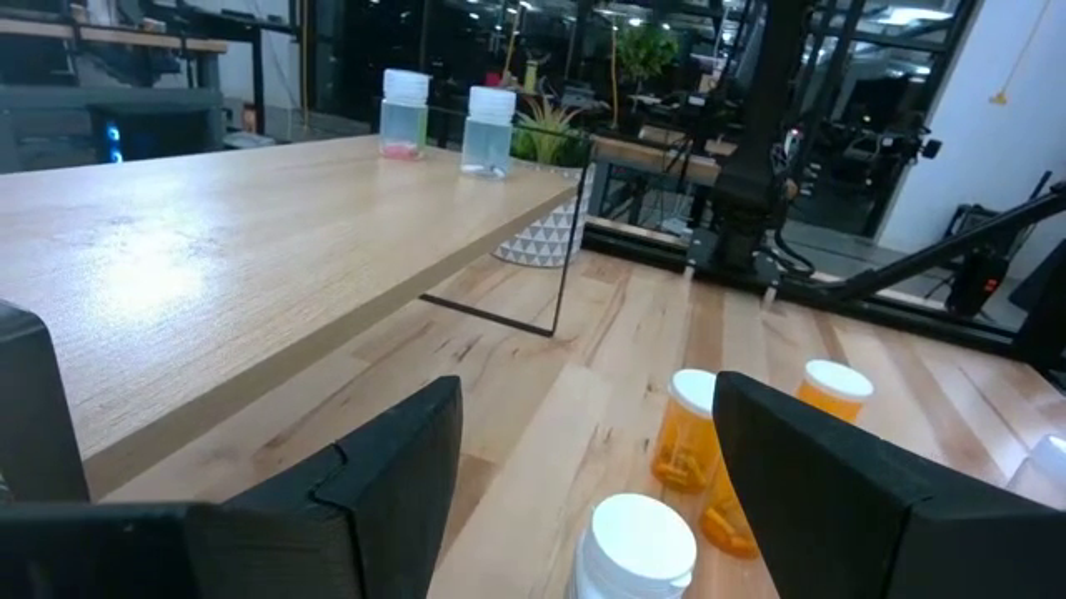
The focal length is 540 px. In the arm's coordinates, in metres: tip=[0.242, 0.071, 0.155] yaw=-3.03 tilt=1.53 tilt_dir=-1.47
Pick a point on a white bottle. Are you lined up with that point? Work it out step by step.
White bottle: at (635, 556)
Where the gripper would land if lowered straight down: (565, 492)
Error right in the picture ≈ 0.038 m
Error up in the picture ≈ 0.043 m (as if seen from straight overhead; perspective puts the point's pixel below the landing spot)
Picture right, in the arm's axes = (cos(yaw), sin(yaw)) = (cos(-3.03), sin(-3.03)) = (-0.994, -0.111)
Picture up, in the arm's axes = (-sin(yaw), cos(yaw)) = (0.111, -0.994)
Move = error right * picture right + error up * picture up = 0.038 * (-0.994, -0.111) + 0.043 * (0.111, -0.994) = (-0.033, -0.047) m
Target = tip + move = (0.242, 0.071) + (-0.033, -0.047) = (0.209, 0.024) m
Length of the move = sqrt((-0.033)^2 + (-0.047)^2) = 0.057 m
Lined up (within 0.02 m)? 0.057 >= 0.02, so no
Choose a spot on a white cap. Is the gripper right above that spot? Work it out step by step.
White cap: at (830, 376)
Where the gripper would land if lowered straight down: (565, 492)
Error right in the picture ≈ 0.213 m
Error up in the picture ≈ 0.236 m
Picture right, in the arm's axes = (cos(yaw), sin(yaw)) = (cos(-3.03), sin(-3.03)) = (-0.994, -0.111)
Picture up, in the arm's axes = (-sin(yaw), cos(yaw)) = (0.111, -0.994)
Move = error right * picture right + error up * picture up = 0.213 * (-0.994, -0.111) + 0.236 * (0.111, -0.994) = (-0.186, -0.258) m
Target = tip + move = (0.242, 0.071) + (-0.186, -0.258) = (0.056, -0.187) m
Length of the move = sqrt((-0.186)^2 + (-0.258)^2) = 0.318 m
Lined up (within 0.02 m)? 0.318 >= 0.02, so no
